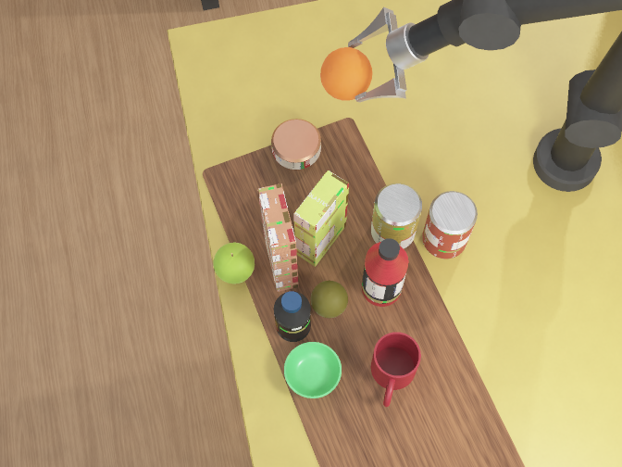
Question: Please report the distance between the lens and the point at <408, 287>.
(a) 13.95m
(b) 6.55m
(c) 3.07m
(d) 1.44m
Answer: (d) 1.44m

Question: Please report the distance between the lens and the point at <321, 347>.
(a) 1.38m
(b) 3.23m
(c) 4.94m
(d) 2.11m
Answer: (a) 1.38m

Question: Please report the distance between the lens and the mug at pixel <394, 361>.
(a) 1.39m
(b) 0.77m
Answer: (a) 1.39m

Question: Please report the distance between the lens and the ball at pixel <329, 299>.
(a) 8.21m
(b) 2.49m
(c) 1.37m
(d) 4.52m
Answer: (c) 1.37m

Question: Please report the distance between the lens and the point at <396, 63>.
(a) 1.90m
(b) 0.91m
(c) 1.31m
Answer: (c) 1.31m

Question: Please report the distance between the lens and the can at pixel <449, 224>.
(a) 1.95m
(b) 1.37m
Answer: (b) 1.37m

